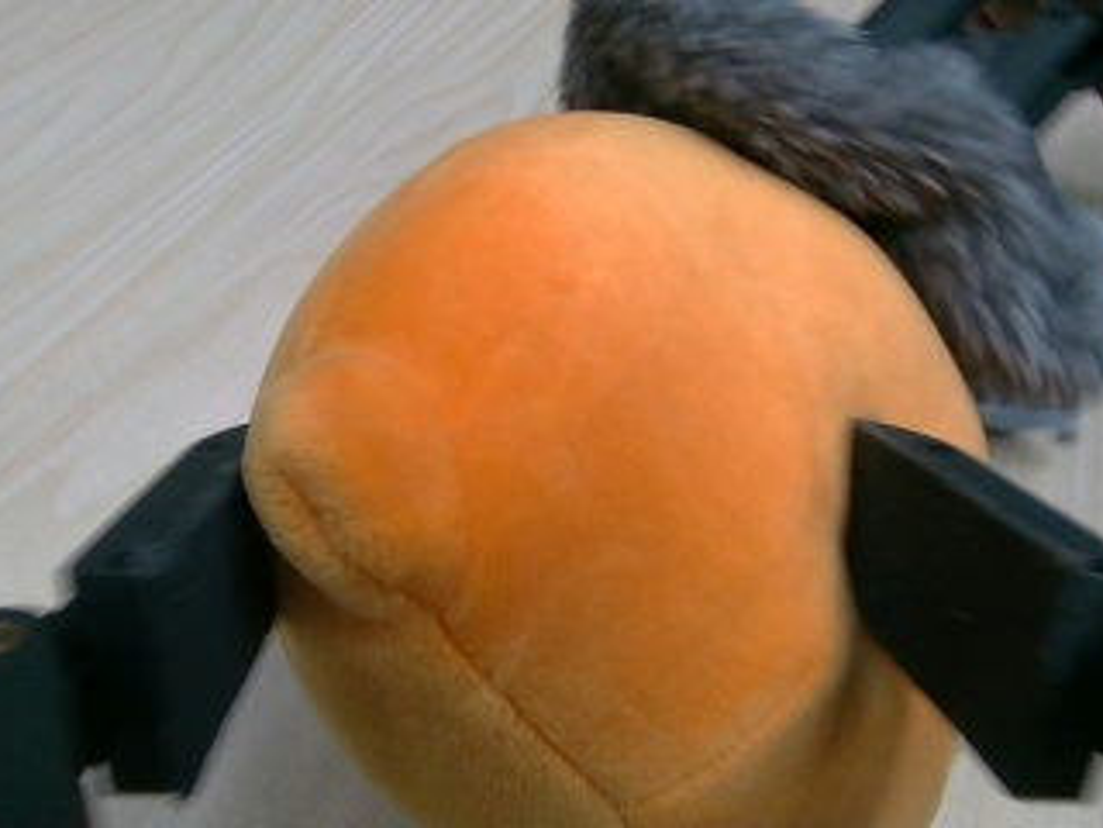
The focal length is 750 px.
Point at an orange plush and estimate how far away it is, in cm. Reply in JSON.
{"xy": [601, 336], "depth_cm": 8.7}
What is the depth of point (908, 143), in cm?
10.9
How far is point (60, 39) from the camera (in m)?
0.30
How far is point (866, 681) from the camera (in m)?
0.09
